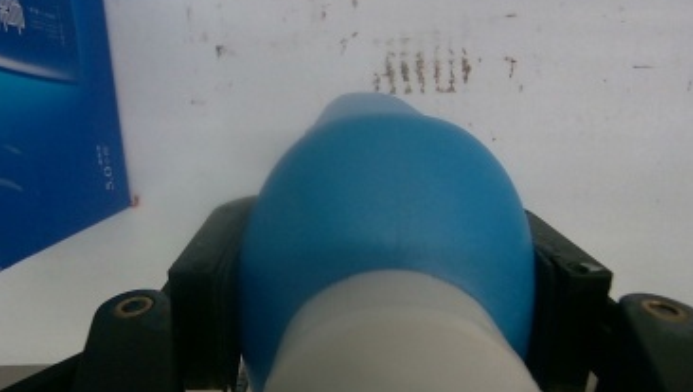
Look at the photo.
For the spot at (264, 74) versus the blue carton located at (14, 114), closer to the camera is the blue carton located at (14, 114).
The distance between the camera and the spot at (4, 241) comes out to 18.9 cm.
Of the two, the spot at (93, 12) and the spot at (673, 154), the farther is the spot at (673, 154).
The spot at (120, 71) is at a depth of 29.5 cm.
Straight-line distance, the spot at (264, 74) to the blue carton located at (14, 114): 15.6 cm.
